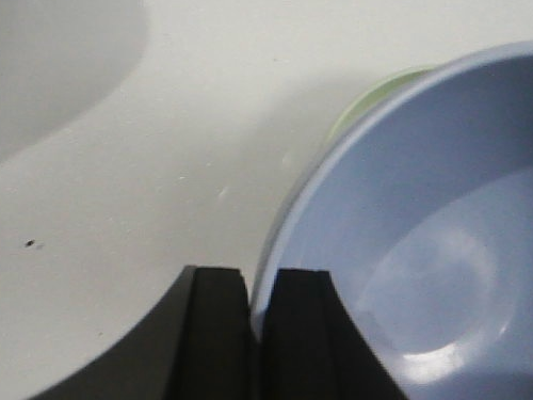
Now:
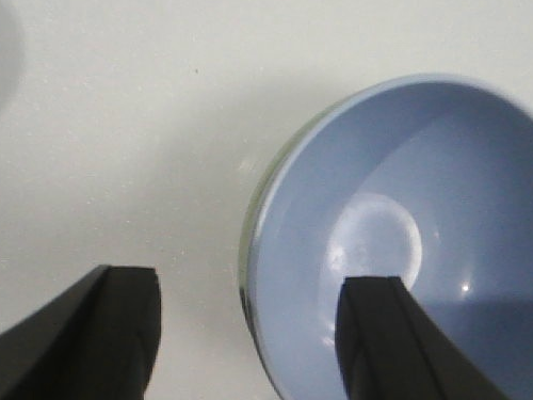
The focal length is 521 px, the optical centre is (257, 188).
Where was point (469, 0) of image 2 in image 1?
[486, 24]
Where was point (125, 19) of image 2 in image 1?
[231, 15]
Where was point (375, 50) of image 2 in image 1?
[415, 55]
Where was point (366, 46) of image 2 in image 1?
[408, 51]
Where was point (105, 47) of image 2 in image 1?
[214, 34]
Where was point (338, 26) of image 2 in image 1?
[388, 34]
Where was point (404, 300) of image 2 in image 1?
on the gripper
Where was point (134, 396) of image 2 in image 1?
on the gripper
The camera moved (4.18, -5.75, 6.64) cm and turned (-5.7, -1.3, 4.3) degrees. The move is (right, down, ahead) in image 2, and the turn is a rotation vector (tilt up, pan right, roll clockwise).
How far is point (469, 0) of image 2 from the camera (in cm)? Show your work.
In image 1: (486, 24)
Lens distortion: small
Without the rotation = (486, 24) rotated by (5.7, 1.3, -4.3) degrees = (494, -55)
Disparity in y = -55 - 0 = -55 px
Pixels from centre = -55 - 188 = -243 px
Depth = (focal length * move down - pixels from centre * move ahead) / disparity = (521 * (-5.75) - (-243) * 6.64) / (-55) = (-2995.75 - (-1613.52)) / (-55) = -1382.23 / (-55) = 25.1 cm
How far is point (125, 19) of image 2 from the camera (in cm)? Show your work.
In image 1: (231, 15)
Lens distortion: small
Without the rotation = (231, 15) rotated by (5.7, 1.3, -4.3) degrees = (227, -42)
Disparity in x = 227 - 125 = 102 px
Pixels from centre = 227 - 257 = -30 px
Depth = (focal length * move right - pixels from centre * move ahead) / disparity = (521 * 4.18 - (-30) * 6.64) / 102 = (2177.78 - (-199.2)) / 102 = 2376.98 / 102 = 23.3 cm
